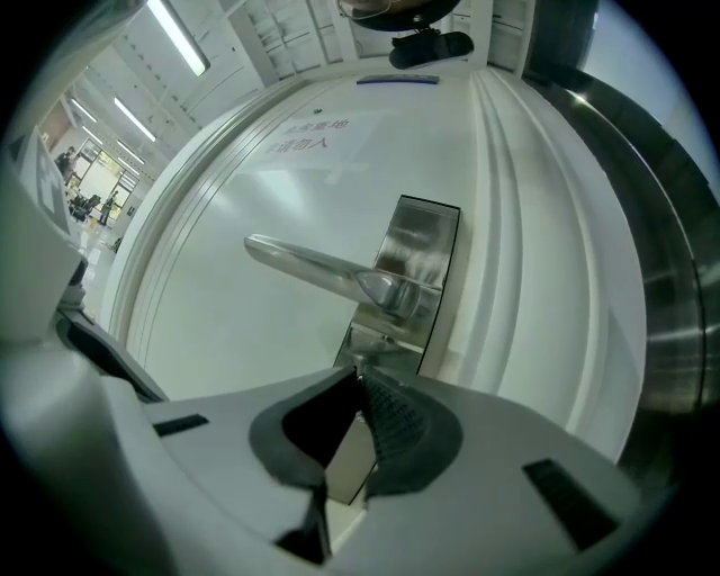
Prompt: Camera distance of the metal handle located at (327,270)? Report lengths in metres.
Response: 0.100m

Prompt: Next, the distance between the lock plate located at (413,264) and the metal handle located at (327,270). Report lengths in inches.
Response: 3.4in

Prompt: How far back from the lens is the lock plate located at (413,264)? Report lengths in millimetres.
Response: 151mm

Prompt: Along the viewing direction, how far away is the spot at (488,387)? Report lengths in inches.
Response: 3.4in

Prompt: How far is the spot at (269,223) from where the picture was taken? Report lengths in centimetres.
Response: 21.7cm

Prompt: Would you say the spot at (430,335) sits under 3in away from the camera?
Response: Nope

